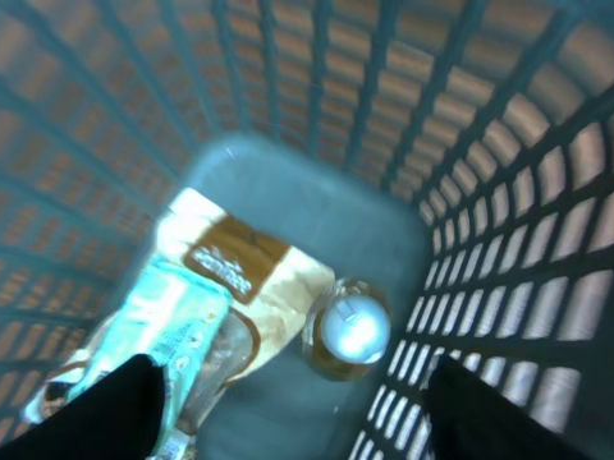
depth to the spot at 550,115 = 19.6 centimeters
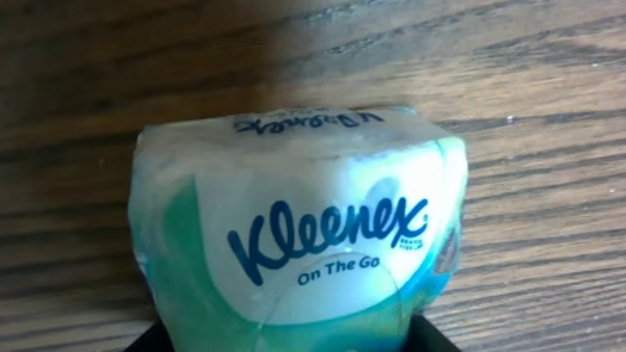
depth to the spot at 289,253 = 6.4 centimeters
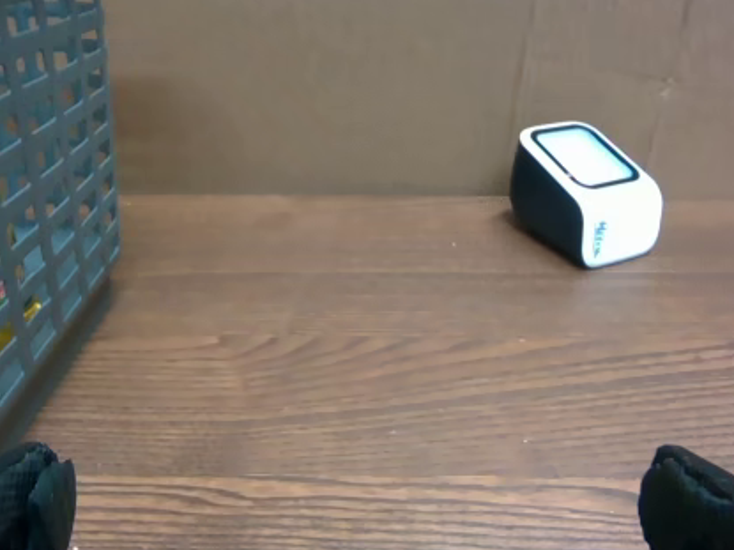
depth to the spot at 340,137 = 60.4 centimeters
